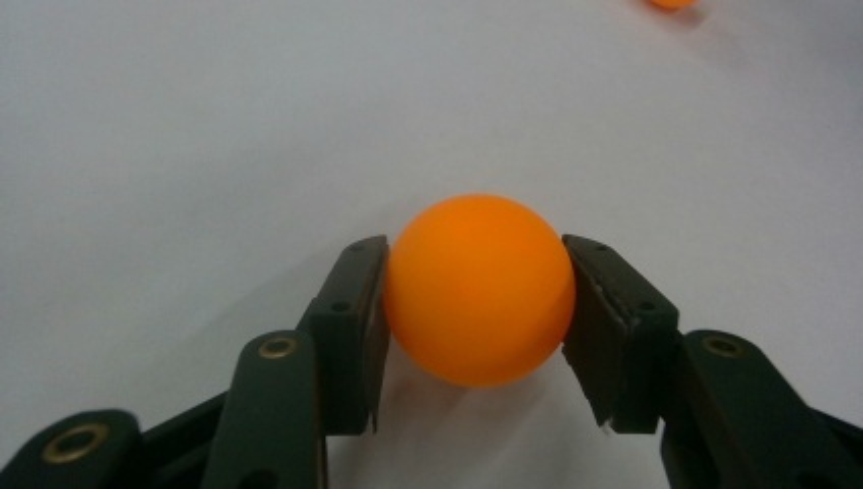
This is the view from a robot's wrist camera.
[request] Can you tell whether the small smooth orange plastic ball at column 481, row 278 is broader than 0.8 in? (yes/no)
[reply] yes
